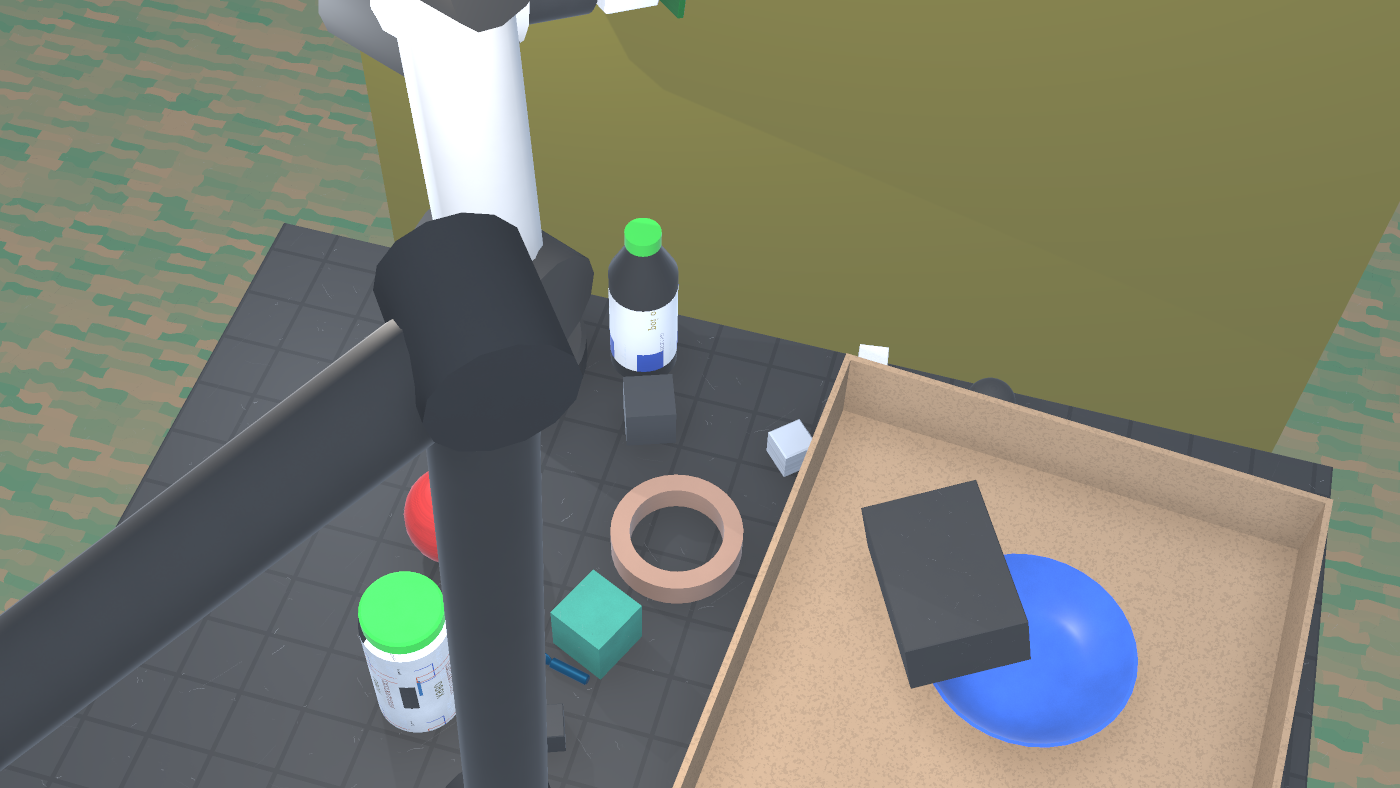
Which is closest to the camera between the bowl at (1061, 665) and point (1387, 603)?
The bowl at (1061, 665).
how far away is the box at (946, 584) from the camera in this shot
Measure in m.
1.32 metres.
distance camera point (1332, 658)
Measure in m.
2.12 metres.
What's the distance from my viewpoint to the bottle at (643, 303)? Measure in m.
1.45 metres.
